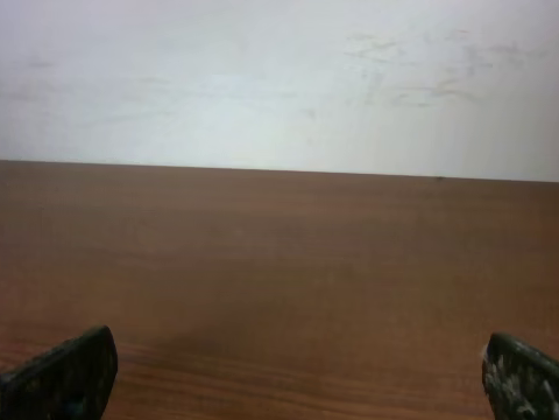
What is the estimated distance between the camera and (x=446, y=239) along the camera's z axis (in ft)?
1.433

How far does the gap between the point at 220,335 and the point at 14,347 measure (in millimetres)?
175

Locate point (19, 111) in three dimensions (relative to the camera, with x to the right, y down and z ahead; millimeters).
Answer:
(-458, -174, 692)

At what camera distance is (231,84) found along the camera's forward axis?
594 mm

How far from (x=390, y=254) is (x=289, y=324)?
15.1 cm

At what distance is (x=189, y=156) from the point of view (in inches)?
26.26

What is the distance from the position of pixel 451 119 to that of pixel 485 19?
13.7 centimetres

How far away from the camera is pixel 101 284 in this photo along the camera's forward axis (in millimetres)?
401

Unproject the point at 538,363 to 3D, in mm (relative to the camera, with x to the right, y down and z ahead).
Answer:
(52, 31, 72)

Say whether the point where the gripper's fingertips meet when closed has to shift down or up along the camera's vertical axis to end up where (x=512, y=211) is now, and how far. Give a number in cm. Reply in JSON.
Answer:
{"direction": "up", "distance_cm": 3.2}

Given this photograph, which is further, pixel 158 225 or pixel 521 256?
pixel 158 225

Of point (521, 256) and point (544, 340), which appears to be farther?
point (521, 256)

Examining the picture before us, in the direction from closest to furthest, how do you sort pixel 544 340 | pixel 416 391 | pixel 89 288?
pixel 416 391
pixel 544 340
pixel 89 288

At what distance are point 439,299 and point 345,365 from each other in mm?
122

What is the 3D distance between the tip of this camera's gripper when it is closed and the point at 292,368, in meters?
0.220

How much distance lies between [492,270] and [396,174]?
0.258 metres

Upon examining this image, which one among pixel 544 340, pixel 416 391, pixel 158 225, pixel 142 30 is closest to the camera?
pixel 416 391

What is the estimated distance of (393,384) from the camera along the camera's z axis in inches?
10.85

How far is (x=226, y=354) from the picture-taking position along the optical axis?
1.021 ft

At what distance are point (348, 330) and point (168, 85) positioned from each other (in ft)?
1.581

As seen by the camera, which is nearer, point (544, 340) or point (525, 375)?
point (525, 375)

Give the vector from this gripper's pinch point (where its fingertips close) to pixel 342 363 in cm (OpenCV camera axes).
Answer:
(4.5, 8.6, 20.1)

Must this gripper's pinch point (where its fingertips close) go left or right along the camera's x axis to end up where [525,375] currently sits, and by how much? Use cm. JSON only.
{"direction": "right", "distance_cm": 4.5}

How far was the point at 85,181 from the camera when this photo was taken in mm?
640

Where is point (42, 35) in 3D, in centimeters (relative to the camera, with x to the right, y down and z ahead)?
(-37.5, -27.7, 62.0)

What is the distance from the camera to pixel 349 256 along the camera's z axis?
1.376 feet

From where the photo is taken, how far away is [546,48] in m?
0.483
